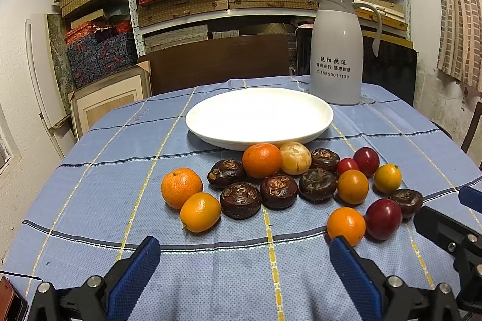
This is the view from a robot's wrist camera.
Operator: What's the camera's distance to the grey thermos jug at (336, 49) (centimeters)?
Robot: Roughly 36.0 centimeters.
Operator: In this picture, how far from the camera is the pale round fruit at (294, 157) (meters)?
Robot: It's 0.235 meters away.
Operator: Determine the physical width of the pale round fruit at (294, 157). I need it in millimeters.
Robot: I'd put it at 36 millimeters.
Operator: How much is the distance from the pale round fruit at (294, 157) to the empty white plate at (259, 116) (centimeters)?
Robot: They're about 18.1 centimeters apart.
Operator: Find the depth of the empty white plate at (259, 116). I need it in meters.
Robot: 0.386 meters from the camera.
